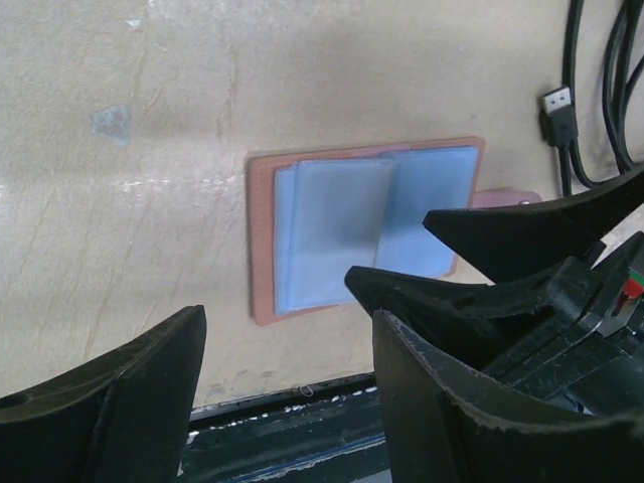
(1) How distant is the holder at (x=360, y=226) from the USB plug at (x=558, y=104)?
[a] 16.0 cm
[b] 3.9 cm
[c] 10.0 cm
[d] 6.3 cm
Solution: a
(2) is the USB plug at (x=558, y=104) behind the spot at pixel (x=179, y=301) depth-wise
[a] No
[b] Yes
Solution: b
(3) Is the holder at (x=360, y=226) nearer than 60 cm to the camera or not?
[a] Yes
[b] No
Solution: a
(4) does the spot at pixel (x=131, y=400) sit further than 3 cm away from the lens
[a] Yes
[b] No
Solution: a
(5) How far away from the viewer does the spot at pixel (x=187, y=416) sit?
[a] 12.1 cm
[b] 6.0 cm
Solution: a
